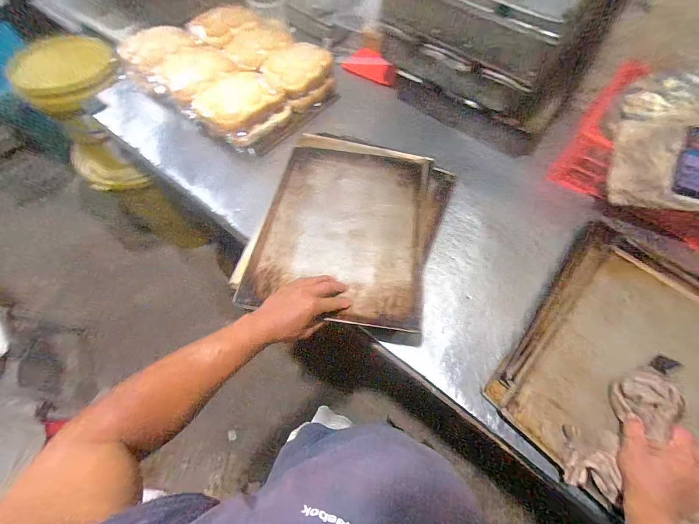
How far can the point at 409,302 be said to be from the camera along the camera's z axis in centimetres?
54.2

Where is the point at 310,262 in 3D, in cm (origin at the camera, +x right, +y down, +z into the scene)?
(-7.6, 0.1, 58.5)

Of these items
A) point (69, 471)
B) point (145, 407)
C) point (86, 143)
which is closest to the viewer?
point (69, 471)

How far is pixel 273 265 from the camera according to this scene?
1.880ft

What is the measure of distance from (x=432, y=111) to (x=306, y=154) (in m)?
0.40

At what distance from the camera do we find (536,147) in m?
0.78

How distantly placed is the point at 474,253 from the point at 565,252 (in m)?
0.20

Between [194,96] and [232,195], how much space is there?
9.86 inches

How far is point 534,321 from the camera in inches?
23.45

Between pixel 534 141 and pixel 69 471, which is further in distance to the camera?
pixel 534 141

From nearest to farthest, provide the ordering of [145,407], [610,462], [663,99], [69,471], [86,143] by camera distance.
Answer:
[69,471], [145,407], [610,462], [663,99], [86,143]

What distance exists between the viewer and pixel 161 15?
1043mm

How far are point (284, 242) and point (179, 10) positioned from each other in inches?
41.39

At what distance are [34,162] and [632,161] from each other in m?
3.01

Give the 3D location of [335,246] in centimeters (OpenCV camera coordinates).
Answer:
(-2.7, -3.2, 61.0)

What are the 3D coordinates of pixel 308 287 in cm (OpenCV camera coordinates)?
(-6.6, 4.2, 49.4)

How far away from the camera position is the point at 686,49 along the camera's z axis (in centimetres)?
68.5

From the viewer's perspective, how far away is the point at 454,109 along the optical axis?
0.83 meters

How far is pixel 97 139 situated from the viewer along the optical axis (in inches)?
40.17

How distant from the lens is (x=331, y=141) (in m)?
0.78

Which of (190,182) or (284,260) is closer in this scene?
(284,260)

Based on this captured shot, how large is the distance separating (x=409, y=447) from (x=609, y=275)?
1.973 ft

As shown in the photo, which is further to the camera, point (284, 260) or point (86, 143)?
point (86, 143)
